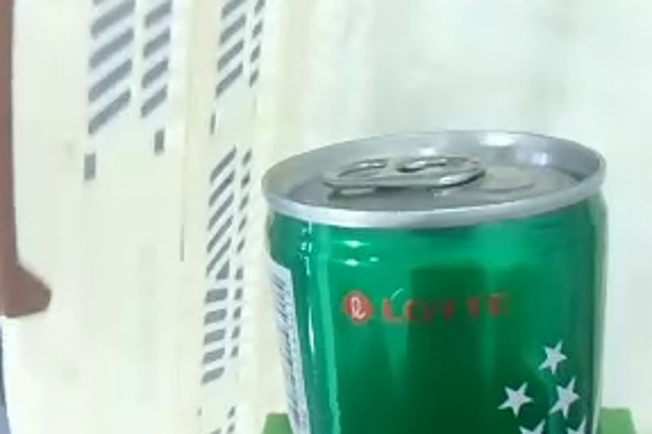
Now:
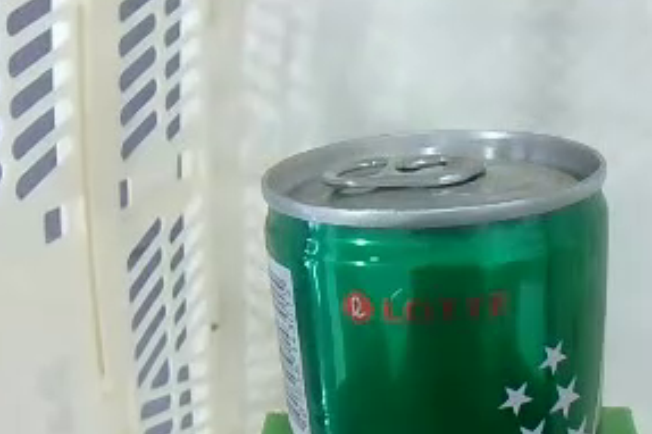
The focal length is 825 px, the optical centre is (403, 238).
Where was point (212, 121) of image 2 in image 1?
[282, 75]
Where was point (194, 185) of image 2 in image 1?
[263, 123]
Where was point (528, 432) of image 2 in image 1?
moved
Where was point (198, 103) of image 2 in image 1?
[273, 60]
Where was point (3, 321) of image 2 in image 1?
[118, 206]
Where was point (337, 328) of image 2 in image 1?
moved
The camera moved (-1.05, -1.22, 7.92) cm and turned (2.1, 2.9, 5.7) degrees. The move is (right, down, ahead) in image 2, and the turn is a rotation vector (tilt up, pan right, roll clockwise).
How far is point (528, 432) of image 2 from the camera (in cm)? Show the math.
In image 1: it moved, so can't triangulate
Depth ≈ 11.2 cm
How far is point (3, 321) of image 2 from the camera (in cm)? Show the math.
In image 1: (118, 206)
Lens distortion: too large to triangulate
Depth ≈ 20.4 cm
